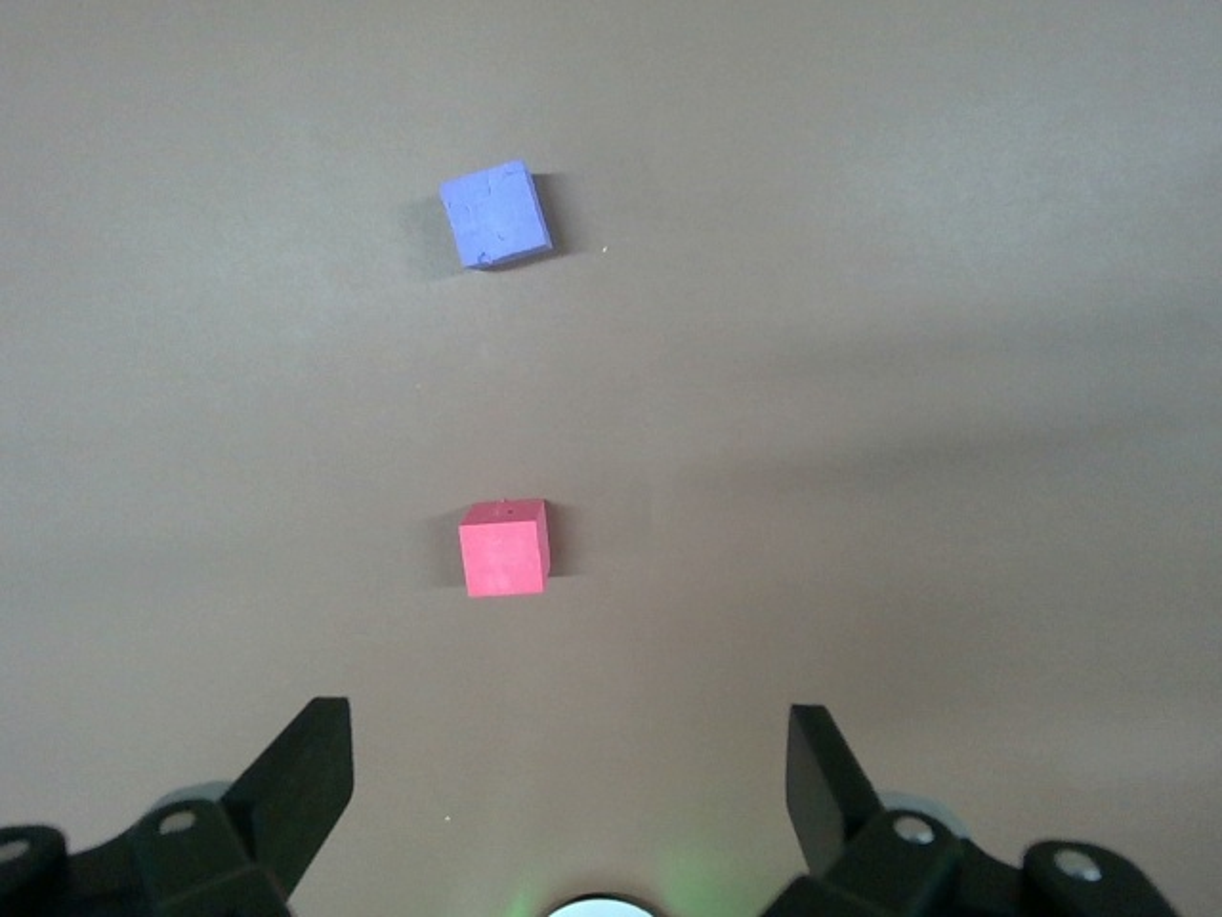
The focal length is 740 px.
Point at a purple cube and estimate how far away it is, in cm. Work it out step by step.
Pixel: (499, 214)
Endpoints: (482, 171), (508, 263)
Size in pixels = sqrt((508 - 482)^2 + (263 - 171)^2) = 96 px
Real size ≈ 6.3 cm
Distance = focal length * real size / size in pixels = 740 * 6.3 / 96 = 48.6 cm
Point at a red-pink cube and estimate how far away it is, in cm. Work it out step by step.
Pixel: (506, 551)
Endpoints: (501, 500), (508, 594)
Size in pixels = sqrt((508 - 501)^2 + (594 - 500)^2) = 94 px
Real size ≈ 7.7 cm
Distance = focal length * real size / size in pixels = 740 * 7.7 / 94 = 60.6 cm
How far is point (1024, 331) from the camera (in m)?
0.59
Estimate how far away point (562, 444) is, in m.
0.61
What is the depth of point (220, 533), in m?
0.62
